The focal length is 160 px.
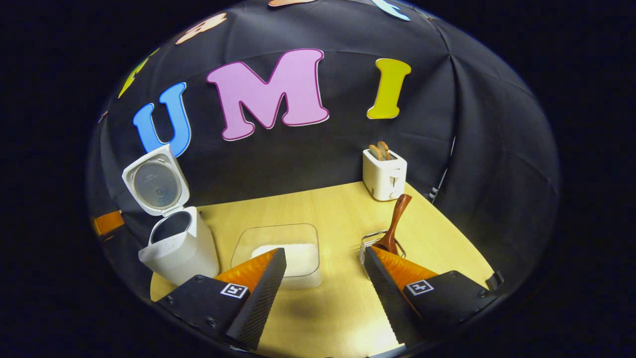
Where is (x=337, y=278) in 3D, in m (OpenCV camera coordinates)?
(0.045, 0.262, 0.325)

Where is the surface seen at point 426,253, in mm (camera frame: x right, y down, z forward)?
(292, 217, 326)

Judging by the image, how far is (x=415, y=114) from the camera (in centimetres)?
53.8

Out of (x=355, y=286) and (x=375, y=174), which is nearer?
(x=355, y=286)

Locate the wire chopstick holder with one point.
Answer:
(369, 243)

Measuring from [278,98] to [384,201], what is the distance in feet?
1.82

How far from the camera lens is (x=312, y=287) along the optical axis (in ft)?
0.97

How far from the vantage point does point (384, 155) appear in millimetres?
597

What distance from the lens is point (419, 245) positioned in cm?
35.9

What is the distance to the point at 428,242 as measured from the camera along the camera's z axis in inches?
14.06

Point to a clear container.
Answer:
(301, 260)

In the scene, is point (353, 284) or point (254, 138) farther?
point (254, 138)

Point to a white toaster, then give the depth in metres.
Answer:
(383, 172), 0.521 metres

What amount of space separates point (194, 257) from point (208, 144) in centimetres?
39.6

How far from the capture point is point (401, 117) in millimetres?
560

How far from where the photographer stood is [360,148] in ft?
2.12

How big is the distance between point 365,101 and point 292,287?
2.191ft

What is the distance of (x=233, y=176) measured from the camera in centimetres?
57.1

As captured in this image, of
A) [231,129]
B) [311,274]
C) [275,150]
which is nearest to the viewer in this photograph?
[311,274]

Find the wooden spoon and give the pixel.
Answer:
(395, 223)

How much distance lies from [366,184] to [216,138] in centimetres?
62.6
